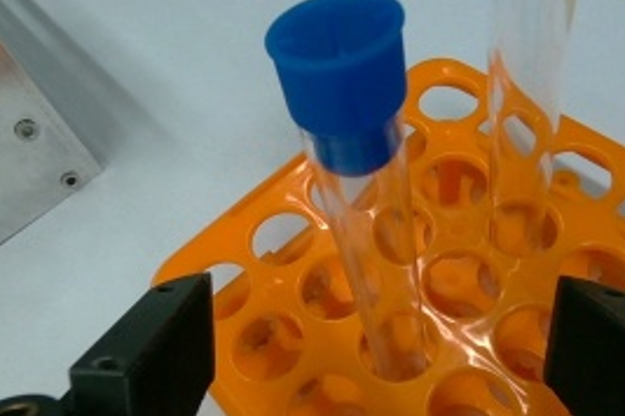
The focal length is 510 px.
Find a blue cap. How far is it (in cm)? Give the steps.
Location: (335, 38)
Edge pixels: (281, 85), (402, 81)
Size in the image = sqrt((402 - 281)^2 + (85 - 81)^2) = 121 px
Actual size: about 1.5 cm
Depth = focal length * actual size / size in the image = 510 * 1.5 / 121 = 6.3 cm
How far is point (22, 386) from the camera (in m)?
0.188
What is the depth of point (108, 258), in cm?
21.1
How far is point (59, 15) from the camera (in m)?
0.314
